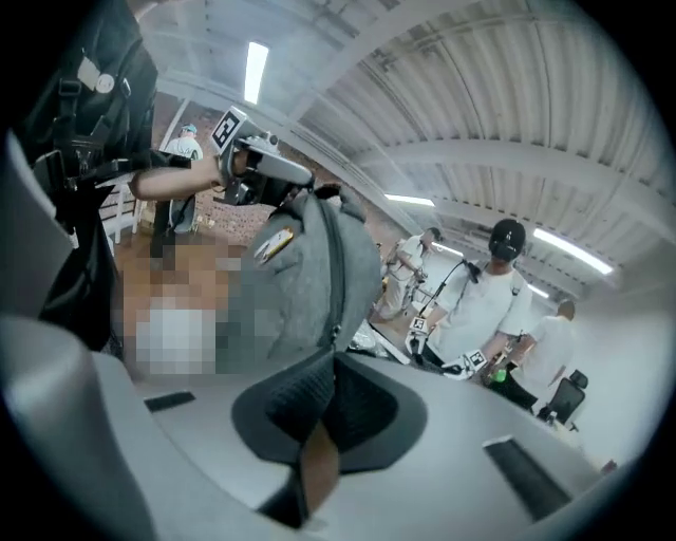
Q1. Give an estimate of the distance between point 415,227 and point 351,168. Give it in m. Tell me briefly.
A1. Approximately 2.85 m.

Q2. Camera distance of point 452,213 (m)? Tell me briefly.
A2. The camera is 2.79 m from point 452,213.

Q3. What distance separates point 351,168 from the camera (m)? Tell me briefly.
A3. Roughly 3.29 m from the viewpoint.

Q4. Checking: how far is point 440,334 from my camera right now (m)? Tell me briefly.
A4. I'd say 0.84 m.

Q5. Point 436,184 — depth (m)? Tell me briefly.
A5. It's about 2.59 m away.

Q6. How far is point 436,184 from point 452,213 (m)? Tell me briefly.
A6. Approximately 0.71 m.

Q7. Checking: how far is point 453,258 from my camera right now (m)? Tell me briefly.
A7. 4.39 m from the camera.

